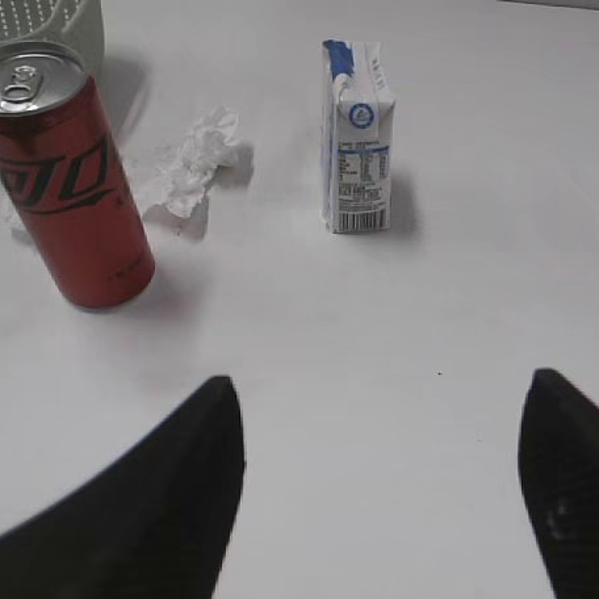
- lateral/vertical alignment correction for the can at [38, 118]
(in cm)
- 14.3 cm to the left; 2.6 cm up
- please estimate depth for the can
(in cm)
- Approx. 27.5 cm
